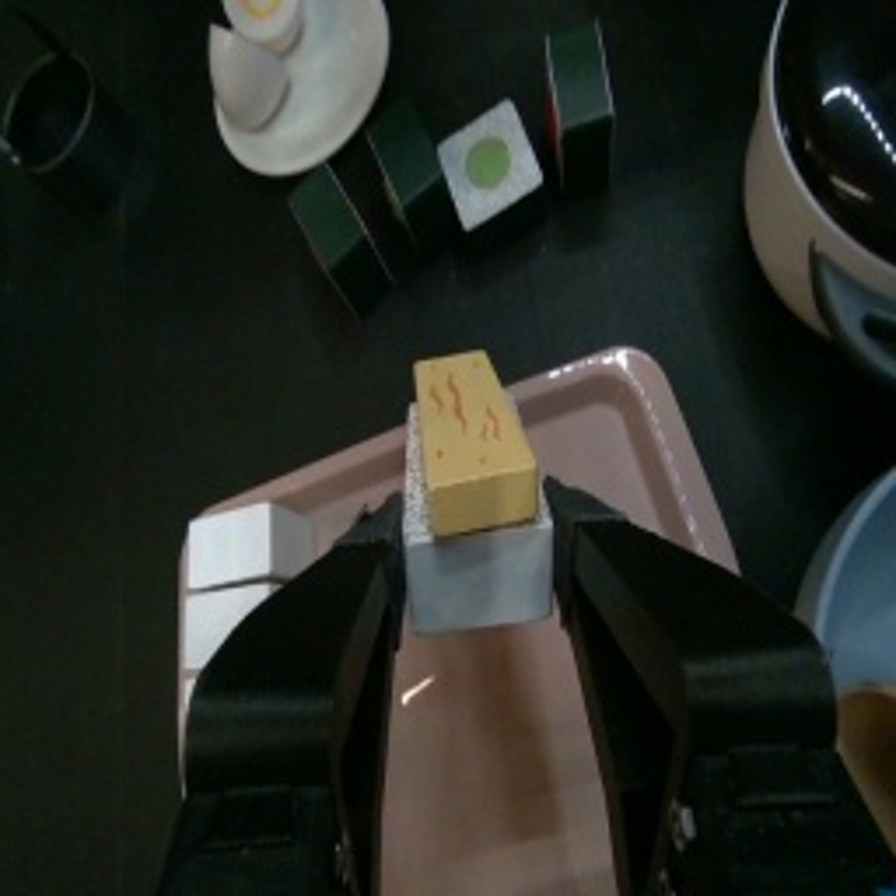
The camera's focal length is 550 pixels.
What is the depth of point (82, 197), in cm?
28.2
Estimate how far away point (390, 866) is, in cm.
19.2
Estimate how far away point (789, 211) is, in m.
0.173
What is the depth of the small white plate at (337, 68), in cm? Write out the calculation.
True size ≈ 4.6 cm
Edges: (288, 61), (358, 125)
Apparent size = √((358 − 288)² + (125 − 61)²) = 95 px
Depth = focal length × true size / apparent size = 550 × 4.6 / 95 = 26.6 cm
